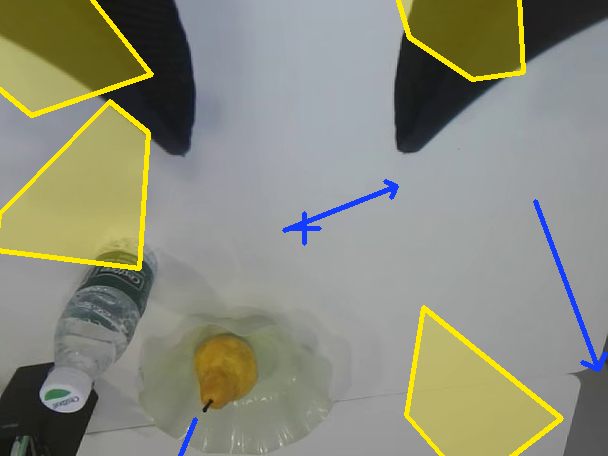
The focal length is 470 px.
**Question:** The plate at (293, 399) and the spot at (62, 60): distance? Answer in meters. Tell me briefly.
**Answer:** 0.544 meters or so.

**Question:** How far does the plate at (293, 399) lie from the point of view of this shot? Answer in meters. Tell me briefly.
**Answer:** About 0.574 meters from the camera.

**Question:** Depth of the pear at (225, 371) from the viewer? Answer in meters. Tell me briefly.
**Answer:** The camera is 0.496 meters from the pear at (225, 371).

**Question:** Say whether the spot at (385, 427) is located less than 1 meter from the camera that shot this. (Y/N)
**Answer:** Y.

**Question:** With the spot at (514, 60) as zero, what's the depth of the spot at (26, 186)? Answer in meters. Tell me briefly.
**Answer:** 0.355 meters farther.

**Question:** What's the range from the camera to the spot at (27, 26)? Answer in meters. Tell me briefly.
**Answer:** That's 0.067 meters.

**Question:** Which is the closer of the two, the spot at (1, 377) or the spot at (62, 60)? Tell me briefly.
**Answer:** The spot at (62, 60), I think.

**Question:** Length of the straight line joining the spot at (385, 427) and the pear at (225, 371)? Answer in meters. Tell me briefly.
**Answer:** That's roughly 0.274 meters.

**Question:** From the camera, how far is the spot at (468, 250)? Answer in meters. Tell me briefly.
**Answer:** Estimated at 0.495 meters.

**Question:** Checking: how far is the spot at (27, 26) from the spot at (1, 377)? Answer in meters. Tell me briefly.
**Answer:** approx 0.623 meters

